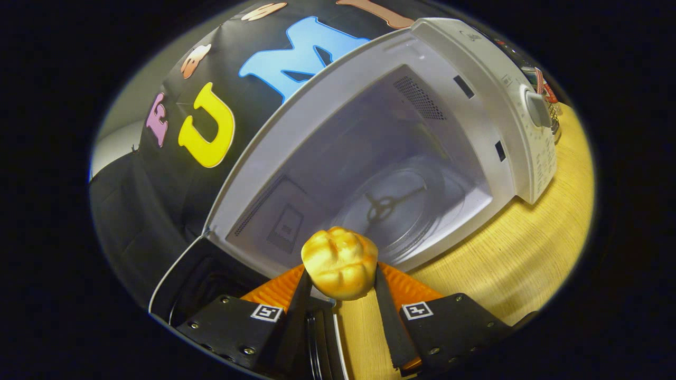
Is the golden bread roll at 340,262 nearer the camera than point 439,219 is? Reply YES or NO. YES
